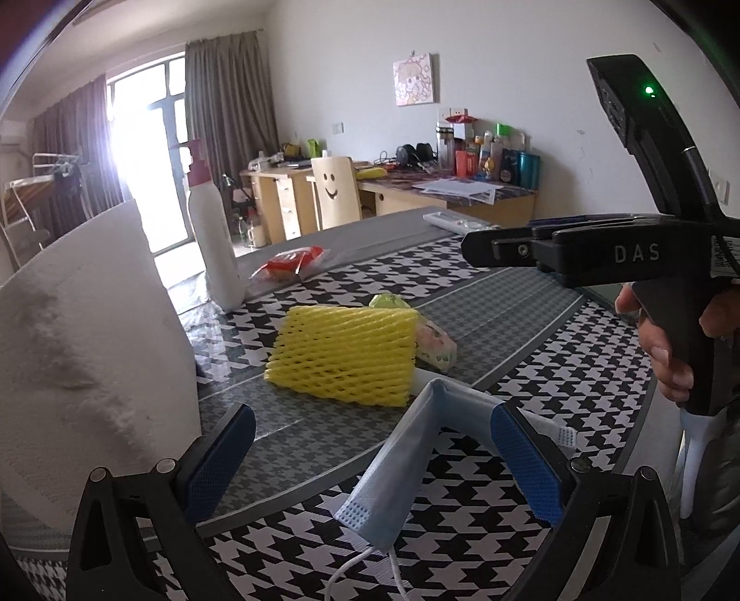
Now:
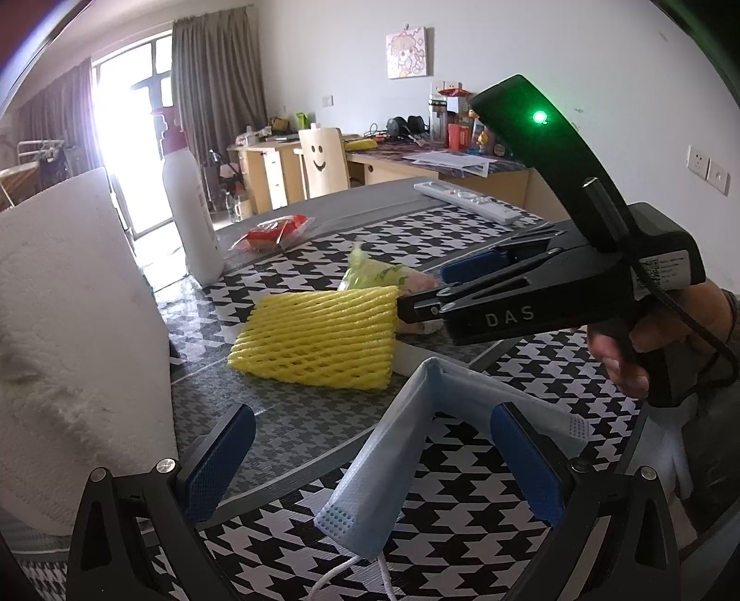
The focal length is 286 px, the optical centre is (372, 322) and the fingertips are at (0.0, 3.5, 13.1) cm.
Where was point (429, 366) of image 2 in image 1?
[435, 386]
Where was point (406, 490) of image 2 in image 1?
[414, 493]
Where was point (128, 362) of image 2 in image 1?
[166, 377]
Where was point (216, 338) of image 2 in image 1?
[241, 361]
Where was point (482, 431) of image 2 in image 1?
[483, 443]
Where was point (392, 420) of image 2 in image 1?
[403, 430]
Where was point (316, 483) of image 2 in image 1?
[335, 488]
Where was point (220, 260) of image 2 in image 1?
[241, 288]
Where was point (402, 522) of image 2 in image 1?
[411, 522]
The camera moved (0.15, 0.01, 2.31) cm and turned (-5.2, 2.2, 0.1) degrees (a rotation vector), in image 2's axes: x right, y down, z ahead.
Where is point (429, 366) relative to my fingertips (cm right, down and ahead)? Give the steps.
In image 1: (435, 386)
Lens distortion: small
Corrected for the turn = (435, 386) rotated by (5.2, -2.2, -0.1) degrees = (423, 359)
Shift in y = 359 - 366 = -7 px, too small to triangulate
Depth by eye: about 12.3 cm
Right of the camera = (x - centre x) * depth / focal length = (429 - 372) * 12.3 / 286 = 2.5 cm
Down from the camera = (y - centre y) * depth / focal length = (366 - 322) * 12.3 / 286 = 1.9 cm
From the fingertips = (right, down, depth) - fingertips = (2.5, 1.9, 12.3) - (0.0, 3.5, 13.1) = (2.5, -1.6, -0.8) cm
Between the fingers? maybe
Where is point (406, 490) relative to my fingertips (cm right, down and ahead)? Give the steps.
In image 1: (414, 493)
Lens distortion: too large to triangulate
Depth by eye: about 11.1 cm
Right of the camera: about 1.5 cm
Down from the camera: about 7.5 cm
From the fingertips = (right, down, depth) - fingertips = (1.5, 7.5, 11.1) - (0.0, 3.5, 13.1) = (1.5, 4.0, -2.0) cm
Between the fingers? no
